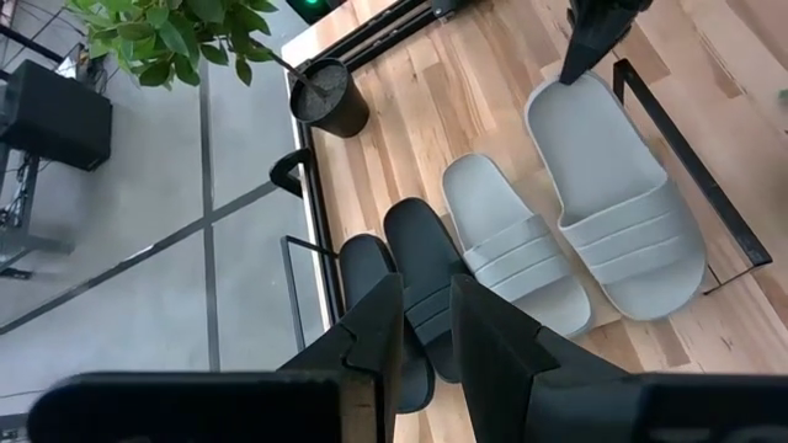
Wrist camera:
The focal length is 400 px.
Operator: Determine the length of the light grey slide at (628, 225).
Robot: 9.9 in.
